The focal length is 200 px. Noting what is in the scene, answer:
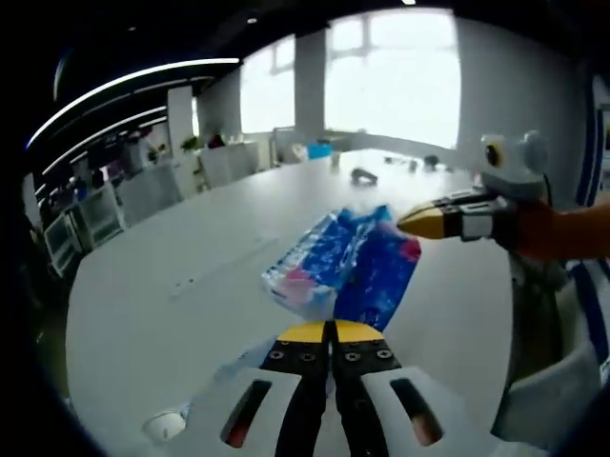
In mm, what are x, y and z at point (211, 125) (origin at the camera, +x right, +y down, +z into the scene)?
(-3086, -2993, 4303)

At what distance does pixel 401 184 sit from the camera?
2.925 ft

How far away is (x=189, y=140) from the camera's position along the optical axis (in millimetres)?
2493

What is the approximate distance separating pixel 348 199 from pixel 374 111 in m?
1.945

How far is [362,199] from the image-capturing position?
0.715 m

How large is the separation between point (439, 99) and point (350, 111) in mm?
1138

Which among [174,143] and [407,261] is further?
[174,143]

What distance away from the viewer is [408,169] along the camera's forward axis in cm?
115.1

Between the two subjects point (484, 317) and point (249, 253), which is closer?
point (484, 317)

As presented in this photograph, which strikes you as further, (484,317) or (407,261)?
(484,317)

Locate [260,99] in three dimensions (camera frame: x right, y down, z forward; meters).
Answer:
(-1.171, -2.498, 2.996)

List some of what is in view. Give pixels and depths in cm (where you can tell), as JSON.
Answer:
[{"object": "white cup", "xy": [164, 425]}, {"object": "white table", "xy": [171, 286], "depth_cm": 34.3}, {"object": "blue plastic pack", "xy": [344, 268], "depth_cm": 15.0}]

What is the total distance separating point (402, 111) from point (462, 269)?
6.955 feet

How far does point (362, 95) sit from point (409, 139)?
798 millimetres

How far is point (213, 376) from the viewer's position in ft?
0.665

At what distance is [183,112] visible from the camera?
135.04 inches

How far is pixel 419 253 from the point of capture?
173 mm

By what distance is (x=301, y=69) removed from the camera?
7.361 ft
